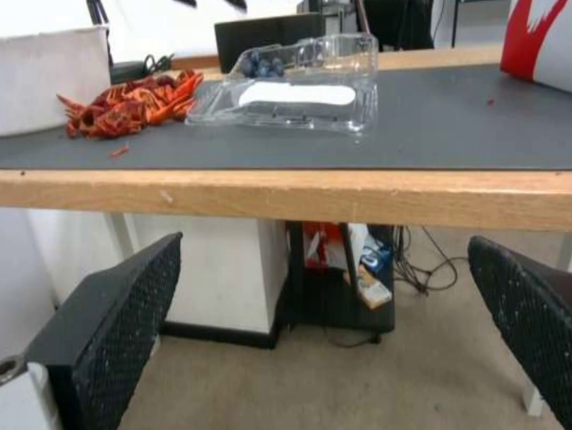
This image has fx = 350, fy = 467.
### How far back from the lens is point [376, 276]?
Around 1330 millimeters

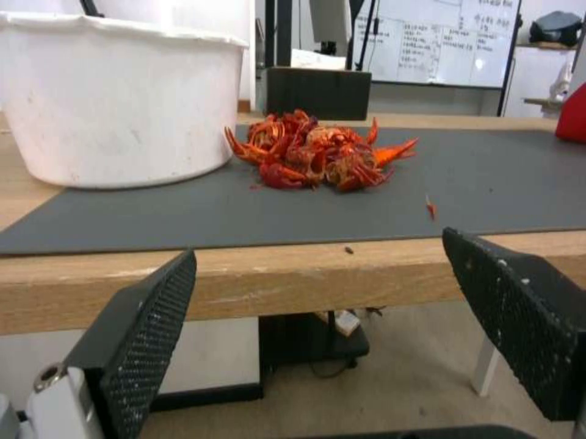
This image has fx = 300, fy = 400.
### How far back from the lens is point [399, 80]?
Around 2628 millimeters

